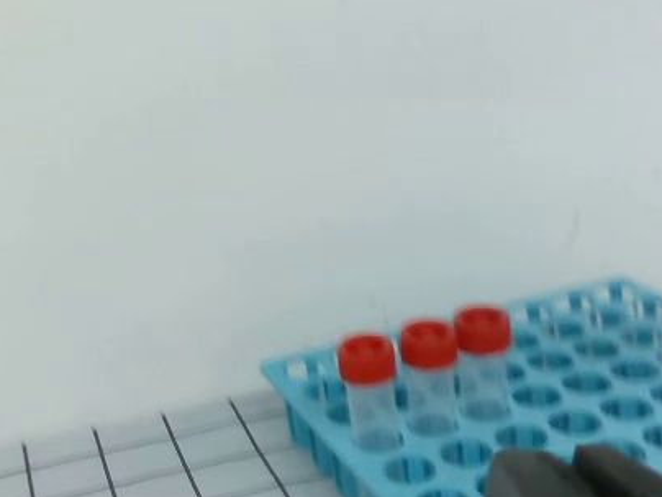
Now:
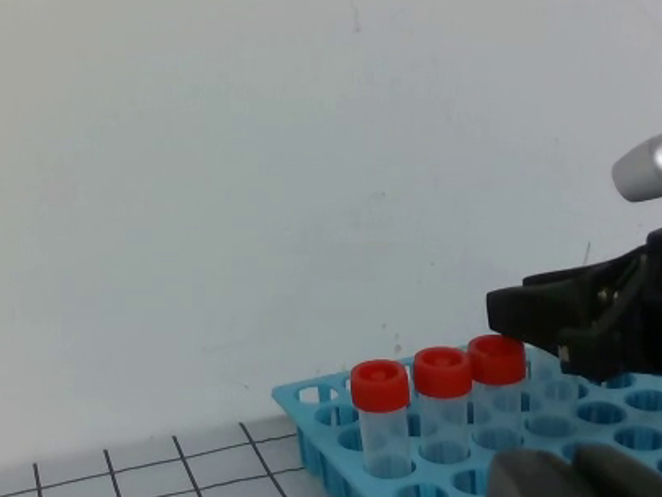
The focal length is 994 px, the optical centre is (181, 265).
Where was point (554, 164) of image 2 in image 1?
[539, 133]
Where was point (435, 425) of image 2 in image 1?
[422, 397]
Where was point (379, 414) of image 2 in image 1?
[366, 387]
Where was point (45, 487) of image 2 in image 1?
[34, 469]
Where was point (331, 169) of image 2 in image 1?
[315, 142]
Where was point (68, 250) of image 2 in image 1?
[51, 229]
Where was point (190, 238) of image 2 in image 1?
[175, 215]
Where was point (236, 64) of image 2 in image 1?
[217, 37]
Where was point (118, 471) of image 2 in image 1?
[108, 452]
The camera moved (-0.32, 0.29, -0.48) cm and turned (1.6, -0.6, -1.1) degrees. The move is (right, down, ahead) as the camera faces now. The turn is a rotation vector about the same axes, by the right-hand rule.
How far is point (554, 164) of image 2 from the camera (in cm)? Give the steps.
In image 1: (539, 133)
Lens distortion: small
With the camera's turn undone = (539, 133) rotated by (-1.6, 0.6, 1.1) degrees = (552, 168)
Disparity in y = 168 - 164 = 4 px, too small to triangulate
Estimated depth ≈ 68.0 cm
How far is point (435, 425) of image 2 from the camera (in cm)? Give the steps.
In image 1: (422, 397)
Lens distortion: small
With the camera's turn undone = (422, 397) rotated by (-1.6, 0.6, 1.1) degrees = (431, 430)
Disparity in y = 430 - 425 = 5 px, too small to triangulate
Estimated depth ≈ 51.9 cm
